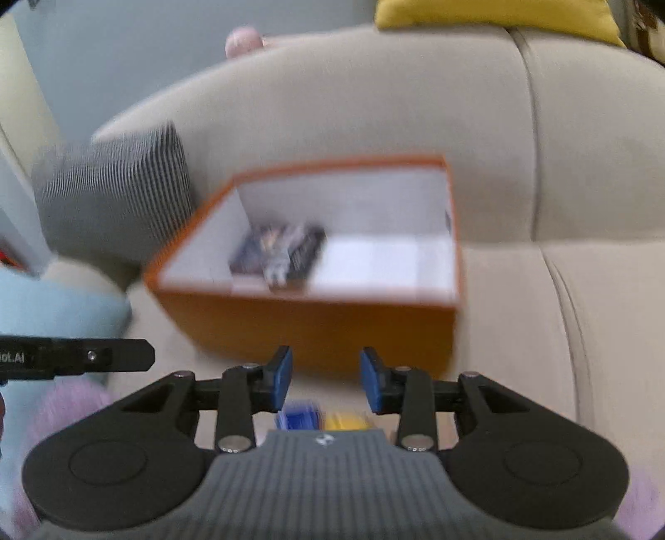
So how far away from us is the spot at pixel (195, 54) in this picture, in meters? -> The depth is 0.468 m.
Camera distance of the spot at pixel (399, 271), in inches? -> Maybe 14.8 in.
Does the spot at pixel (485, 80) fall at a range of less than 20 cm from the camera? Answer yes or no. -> no
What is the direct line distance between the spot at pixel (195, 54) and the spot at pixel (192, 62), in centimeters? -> Best guess: 2.0 cm.
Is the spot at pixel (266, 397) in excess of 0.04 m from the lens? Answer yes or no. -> yes
